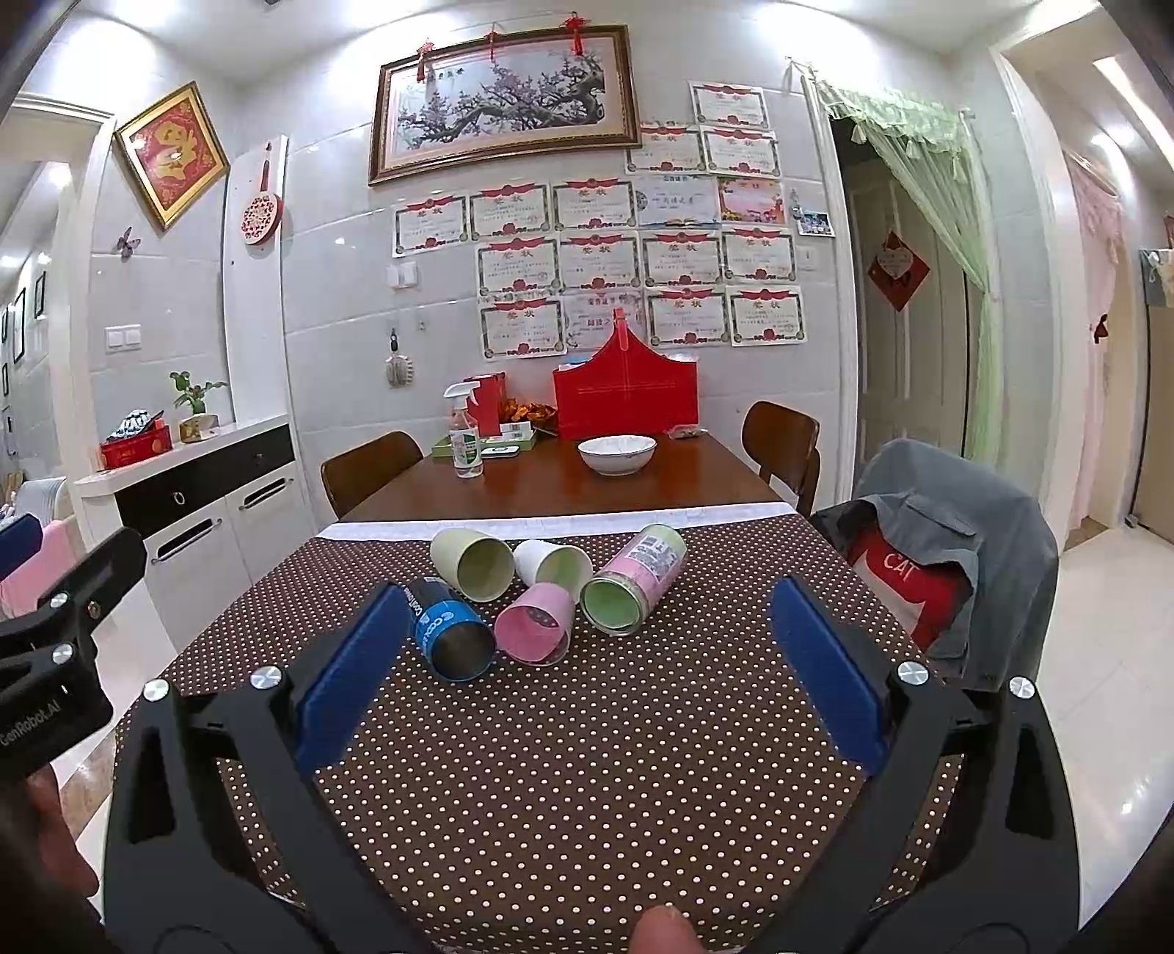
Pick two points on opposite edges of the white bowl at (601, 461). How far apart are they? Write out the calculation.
Actual size ≈ 14.8 cm
Edge pixels: (583, 458), (653, 452)
Apparent size = √((653 − 583)² + (458 − 452)²) = 70 px
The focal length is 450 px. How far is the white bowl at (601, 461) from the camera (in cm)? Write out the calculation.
Distance from the camera = focal length × actual size / apparent size = 450 × 14.8 / 70 = 95.1 cm
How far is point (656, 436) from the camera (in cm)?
130.7
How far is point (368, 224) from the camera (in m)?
1.360
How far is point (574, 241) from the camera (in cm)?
137.7
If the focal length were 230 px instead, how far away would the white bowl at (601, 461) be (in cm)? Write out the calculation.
Distance from the camera = focal length × actual size / apparent size = 230 × 14.8 / 70 = 48.6 cm
